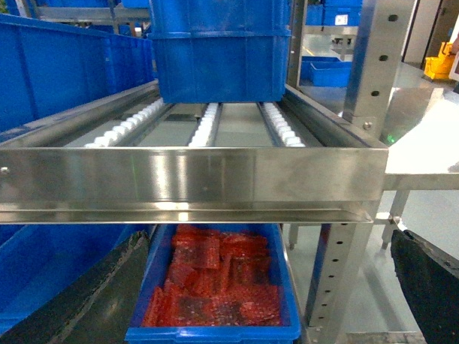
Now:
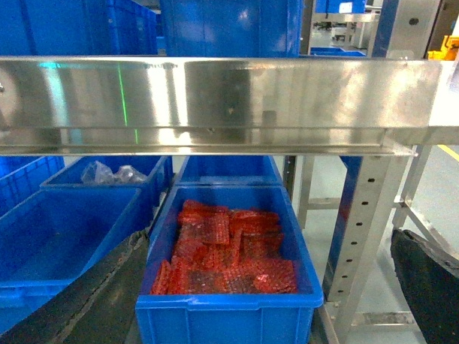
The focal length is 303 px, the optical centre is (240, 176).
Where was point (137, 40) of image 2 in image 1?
[133, 72]
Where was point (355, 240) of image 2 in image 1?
[332, 274]
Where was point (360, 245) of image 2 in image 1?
[337, 279]
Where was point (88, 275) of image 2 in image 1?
on the gripper
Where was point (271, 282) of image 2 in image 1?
[256, 309]
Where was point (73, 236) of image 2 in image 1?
[73, 256]
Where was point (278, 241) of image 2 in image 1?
[266, 265]
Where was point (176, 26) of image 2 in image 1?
[168, 69]
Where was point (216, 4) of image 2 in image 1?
[206, 47]
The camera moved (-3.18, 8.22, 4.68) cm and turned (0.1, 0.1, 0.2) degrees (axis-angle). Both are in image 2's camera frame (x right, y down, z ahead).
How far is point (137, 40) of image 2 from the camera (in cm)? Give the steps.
Match in image 1: (133, 72)
Lens distortion: small
Corrected for the turn = (133, 72) rotated by (-0.1, -0.1, -0.2) degrees = (132, 73)
Disparity in y = 73 - 40 = 33 px
Pixels from centre = 73 - 176 = -103 px
Depth = (focal length × move down - pixels from centre × move ahead) / disparity = (303 × 8.22 - (-103) × 4.68) / 33 = (2490.66 - (-482.04)) / 33 = 2972.7 / 33 = 90.1 cm
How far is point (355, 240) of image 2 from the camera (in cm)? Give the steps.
Match in image 1: (332, 274)
Lens distortion: small
Corrected for the turn = (332, 274) rotated by (-0.1, -0.1, -0.2) degrees = (332, 274)
Disparity in y = 274 - 240 = 34 px
Pixels from centre = 274 - 176 = 98 px
Depth = (focal length × move down - pixels from centre × move ahead) / disparity = (303 × 8.22 - 98 × 4.68) / 34 = (2490.66 - 458.64) / 34 = 2032.02 / 34 = 59.8 cm
